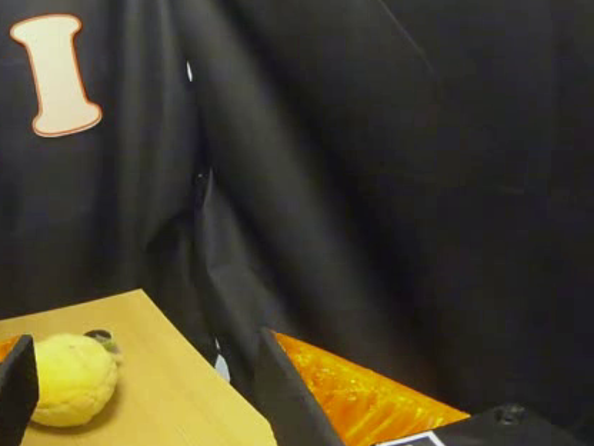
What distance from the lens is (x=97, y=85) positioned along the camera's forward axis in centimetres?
94.7

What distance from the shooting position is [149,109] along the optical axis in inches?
40.95

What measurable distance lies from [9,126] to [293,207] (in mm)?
633

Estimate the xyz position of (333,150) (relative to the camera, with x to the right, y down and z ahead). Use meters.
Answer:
(0.070, -0.145, 0.829)

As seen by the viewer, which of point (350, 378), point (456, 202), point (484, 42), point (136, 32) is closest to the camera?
point (350, 378)

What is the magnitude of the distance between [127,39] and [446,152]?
0.813 m

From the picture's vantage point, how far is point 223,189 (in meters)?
1.124

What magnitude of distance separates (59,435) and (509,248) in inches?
27.96

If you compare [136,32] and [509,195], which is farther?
[136,32]

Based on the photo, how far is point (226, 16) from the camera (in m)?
0.918

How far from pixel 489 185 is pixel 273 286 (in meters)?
0.614

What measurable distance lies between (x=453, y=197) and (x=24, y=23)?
0.942 metres

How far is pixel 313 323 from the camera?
0.999 m

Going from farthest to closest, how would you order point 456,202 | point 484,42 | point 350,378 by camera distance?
point 456,202 → point 484,42 → point 350,378

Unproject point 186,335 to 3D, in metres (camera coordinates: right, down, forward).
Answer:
(-0.277, 0.348, 1.176)

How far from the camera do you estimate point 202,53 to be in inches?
38.78

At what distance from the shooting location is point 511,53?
53.0cm

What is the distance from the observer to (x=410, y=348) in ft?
2.744

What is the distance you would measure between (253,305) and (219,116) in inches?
20.51

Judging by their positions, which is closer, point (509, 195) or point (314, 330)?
point (509, 195)

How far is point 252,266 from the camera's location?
3.682 ft

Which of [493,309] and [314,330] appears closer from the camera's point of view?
[493,309]

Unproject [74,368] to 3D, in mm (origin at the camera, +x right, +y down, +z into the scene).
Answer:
(-285, 241, 552)
